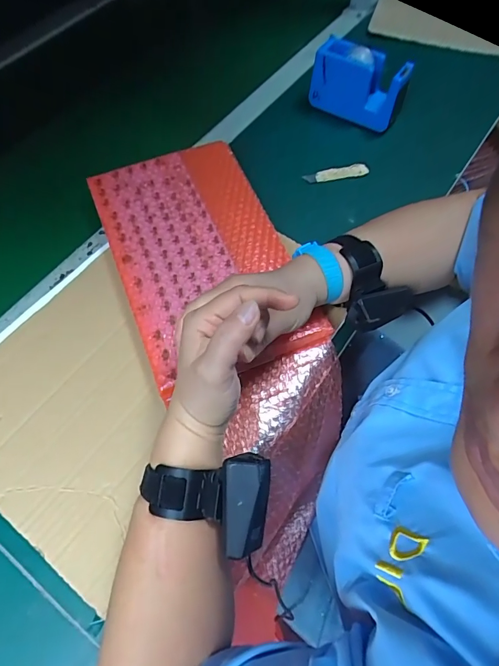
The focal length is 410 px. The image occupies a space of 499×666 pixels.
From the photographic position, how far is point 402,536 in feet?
0.745

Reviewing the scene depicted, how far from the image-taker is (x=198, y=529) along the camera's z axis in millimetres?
297

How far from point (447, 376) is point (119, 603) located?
0.923 feet

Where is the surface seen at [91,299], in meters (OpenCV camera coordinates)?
(-0.180, -0.038, 0.461)

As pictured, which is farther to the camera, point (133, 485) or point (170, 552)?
point (133, 485)

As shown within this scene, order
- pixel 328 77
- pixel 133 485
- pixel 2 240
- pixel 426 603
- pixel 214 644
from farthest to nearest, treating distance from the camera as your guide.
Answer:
pixel 2 240 → pixel 328 77 → pixel 133 485 → pixel 214 644 → pixel 426 603

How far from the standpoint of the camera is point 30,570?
0.349 metres

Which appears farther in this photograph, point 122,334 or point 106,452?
point 122,334

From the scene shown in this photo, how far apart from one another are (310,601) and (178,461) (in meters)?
0.330

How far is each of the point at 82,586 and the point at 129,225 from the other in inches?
14.51

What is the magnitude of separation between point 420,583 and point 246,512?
12.4 cm

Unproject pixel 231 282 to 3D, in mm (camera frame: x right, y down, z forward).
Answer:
(-15, -43, 347)

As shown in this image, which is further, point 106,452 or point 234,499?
point 106,452

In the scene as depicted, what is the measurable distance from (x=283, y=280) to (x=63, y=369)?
247mm

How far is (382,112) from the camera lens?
0.585 meters

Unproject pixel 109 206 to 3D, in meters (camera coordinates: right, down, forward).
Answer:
(-0.171, -0.155, 0.497)

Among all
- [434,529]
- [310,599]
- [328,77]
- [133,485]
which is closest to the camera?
[434,529]

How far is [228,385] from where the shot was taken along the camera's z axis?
28.1 cm

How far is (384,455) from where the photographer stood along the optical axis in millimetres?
285

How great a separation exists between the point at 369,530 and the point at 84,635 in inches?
10.07

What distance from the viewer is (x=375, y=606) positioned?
21.5 centimetres

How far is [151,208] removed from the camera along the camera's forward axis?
19.61 inches

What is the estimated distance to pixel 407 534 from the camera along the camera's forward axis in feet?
0.744
